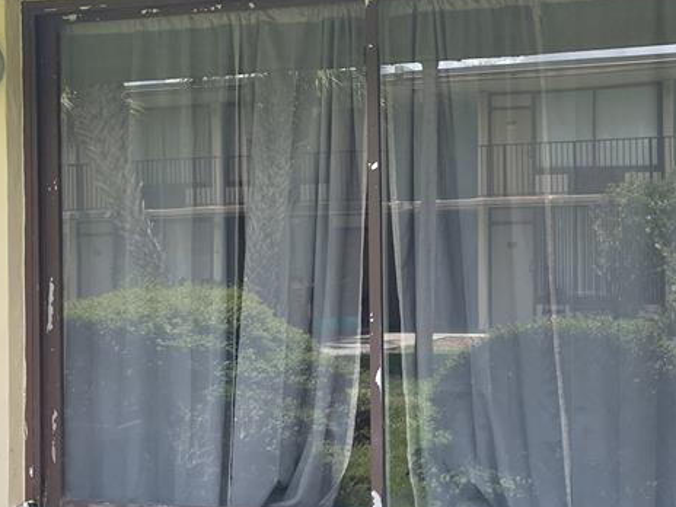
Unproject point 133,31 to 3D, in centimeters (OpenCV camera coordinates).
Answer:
(-73, -81, 352)

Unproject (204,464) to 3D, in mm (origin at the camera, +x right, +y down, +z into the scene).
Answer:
(-456, 741, 3336)

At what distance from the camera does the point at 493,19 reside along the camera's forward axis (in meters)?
2.99

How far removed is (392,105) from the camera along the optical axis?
10.3ft

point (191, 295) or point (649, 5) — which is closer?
point (649, 5)

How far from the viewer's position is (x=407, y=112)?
3.11 m

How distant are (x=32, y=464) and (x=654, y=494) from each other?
2.19m

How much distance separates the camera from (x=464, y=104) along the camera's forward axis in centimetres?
304

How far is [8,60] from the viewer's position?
3528 millimetres

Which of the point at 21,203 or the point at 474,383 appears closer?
the point at 474,383

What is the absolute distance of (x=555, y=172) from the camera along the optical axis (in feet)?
9.49

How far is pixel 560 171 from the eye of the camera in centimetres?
289

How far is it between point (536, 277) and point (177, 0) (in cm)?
161

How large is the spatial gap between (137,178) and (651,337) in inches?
75.7

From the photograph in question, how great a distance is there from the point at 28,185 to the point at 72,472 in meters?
1.06

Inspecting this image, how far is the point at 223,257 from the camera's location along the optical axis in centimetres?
336

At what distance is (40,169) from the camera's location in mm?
3573

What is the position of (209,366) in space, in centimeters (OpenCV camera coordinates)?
(-44, 40, 337)

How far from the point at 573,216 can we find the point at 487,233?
0.95 ft

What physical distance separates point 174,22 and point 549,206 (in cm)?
153
